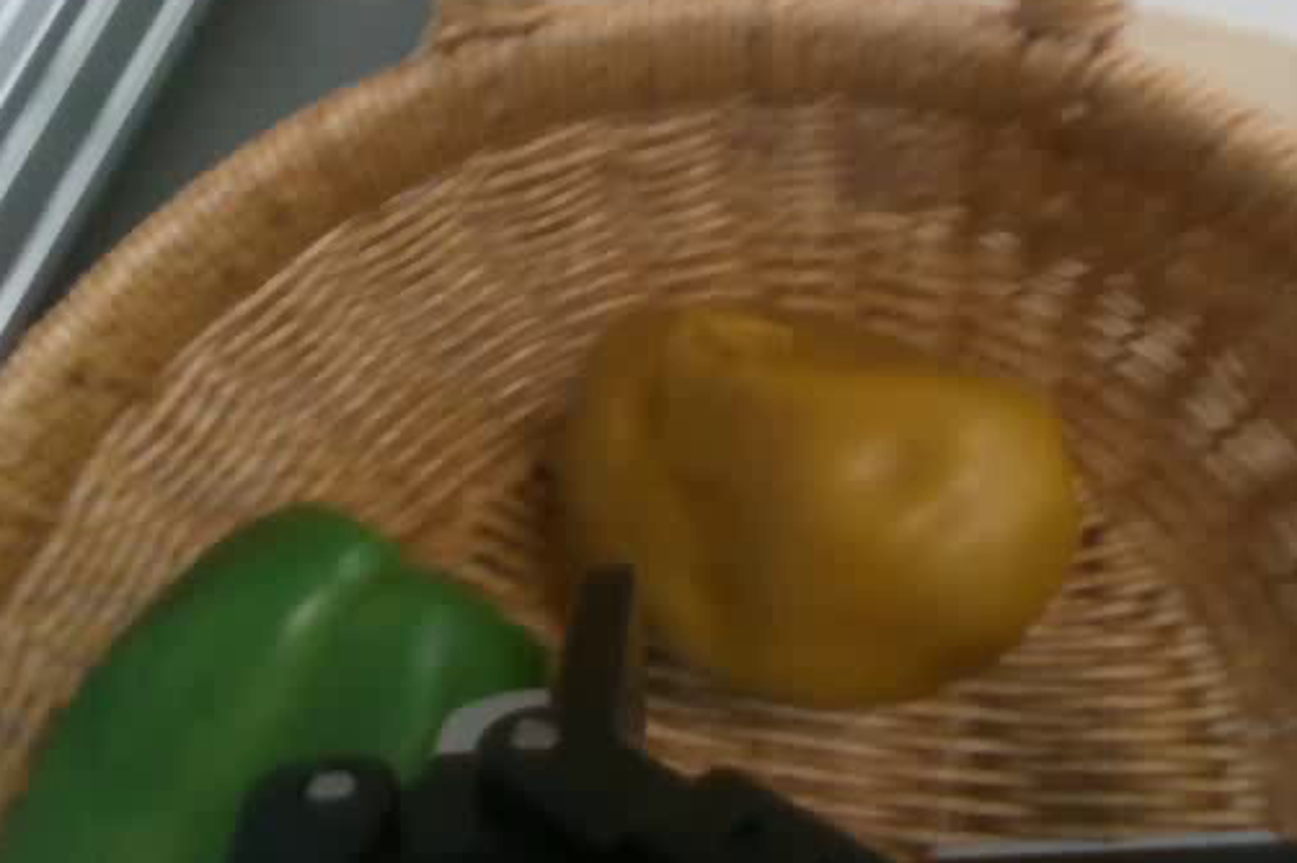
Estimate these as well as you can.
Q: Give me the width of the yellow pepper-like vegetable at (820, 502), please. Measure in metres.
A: Approx. 0.061 m
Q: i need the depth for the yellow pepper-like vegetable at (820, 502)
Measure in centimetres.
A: Approx. 23.5 cm
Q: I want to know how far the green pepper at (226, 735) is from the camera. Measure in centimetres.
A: Approx. 21.6 cm
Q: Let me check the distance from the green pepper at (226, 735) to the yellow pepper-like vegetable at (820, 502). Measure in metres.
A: Approx. 0.090 m
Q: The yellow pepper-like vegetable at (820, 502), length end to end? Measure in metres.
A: Approx. 0.089 m
